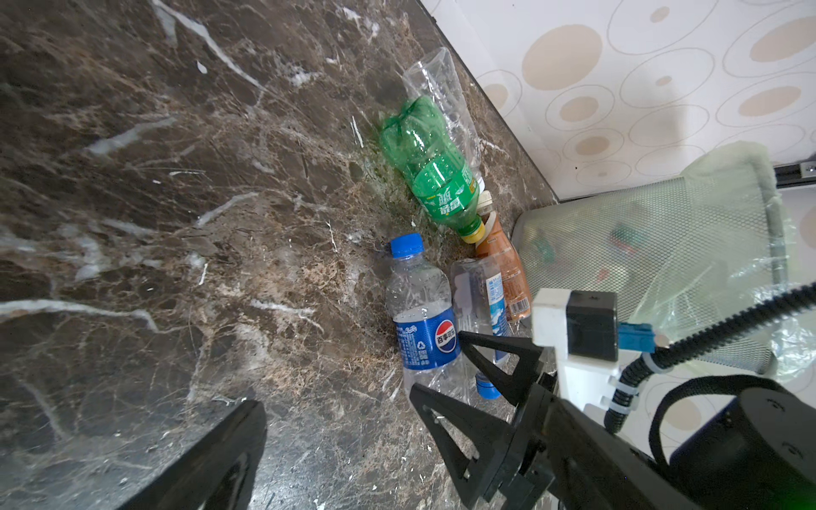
Robot, is the brown bottle under 70 centimetres from your finger tips? Answer yes or no.
Answer: Yes
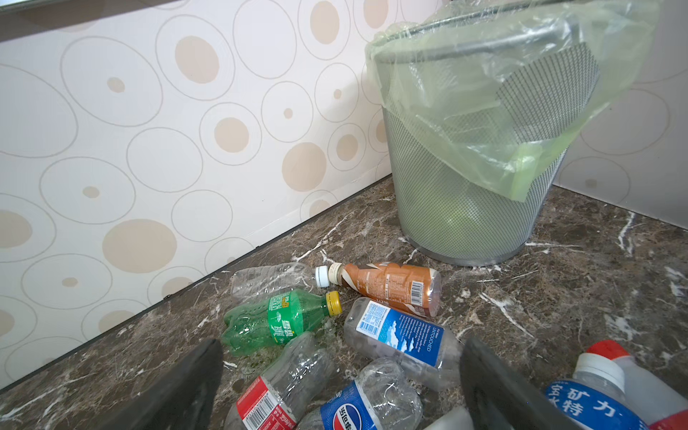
Robot, is the green bottle under 10 centimetres from your finger tips? Answer yes or no.
Answer: No
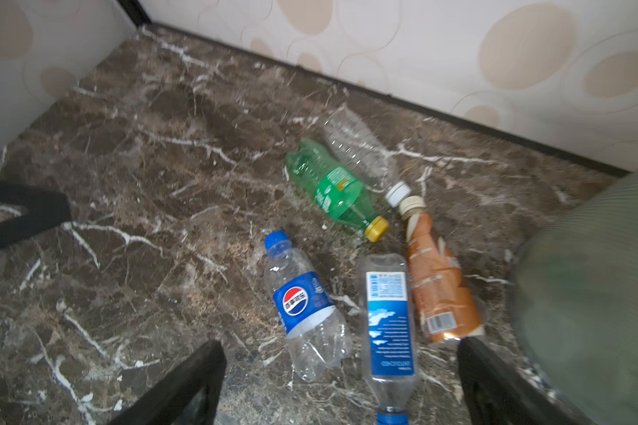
Robot, is the green bottle near (332, 186) under 10 centimetres from your finger tips? Answer yes or no.
Answer: No
